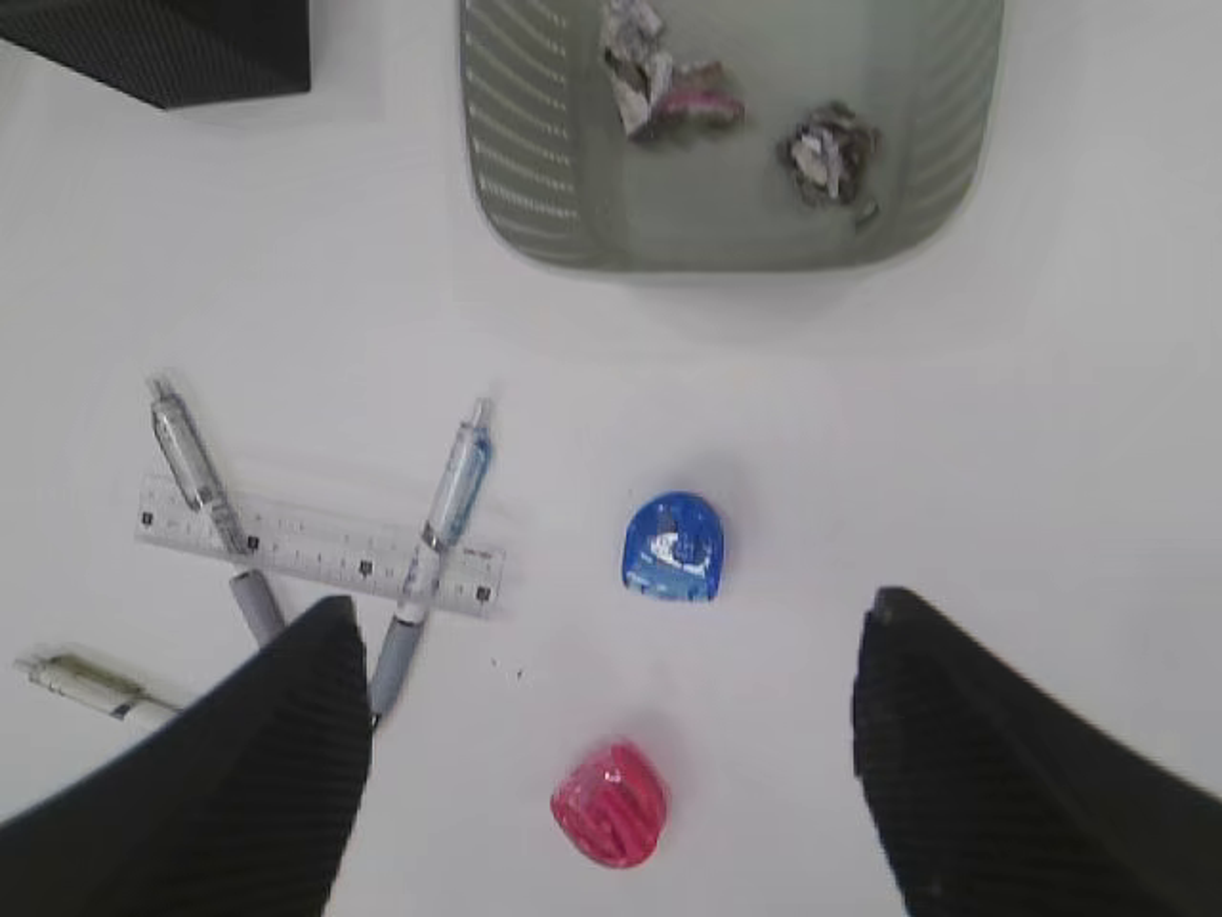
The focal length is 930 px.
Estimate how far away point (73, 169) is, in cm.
41.5
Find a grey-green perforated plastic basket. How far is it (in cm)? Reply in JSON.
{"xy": [587, 199], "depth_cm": 36.4}
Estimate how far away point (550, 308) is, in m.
0.37
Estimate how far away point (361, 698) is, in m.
0.12
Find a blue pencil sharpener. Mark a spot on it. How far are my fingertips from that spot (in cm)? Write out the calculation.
Where the fingertips would meet: at (605, 618), depth: about 12.1 cm
Blue pencil sharpener: at (676, 543), depth: about 34.3 cm
Ahead = object depth - fingertip depth = 34.3 - 12.1 = 22.2 cm
Right of the fingertips: about 2.4 cm
Down from the fingertips: about 1.9 cm
Total distance = sqrt(ahead^2 + right^2 + down^2) = sqrt(22.2^2 + 2.4^2 + 1.9^2) = 22.4 cm
